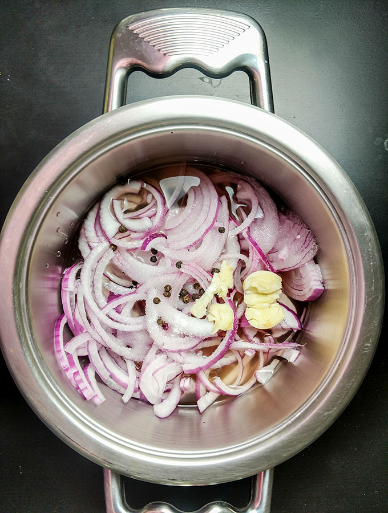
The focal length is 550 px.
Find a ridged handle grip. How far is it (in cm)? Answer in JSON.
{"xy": [188, 49], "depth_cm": 29.0}
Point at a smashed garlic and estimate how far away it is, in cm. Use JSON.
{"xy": [263, 299], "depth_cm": 30.9}
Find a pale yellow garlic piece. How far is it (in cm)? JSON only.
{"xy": [214, 289], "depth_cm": 30.7}
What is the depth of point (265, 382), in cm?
32.1
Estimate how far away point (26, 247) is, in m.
0.275
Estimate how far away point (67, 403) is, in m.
0.281
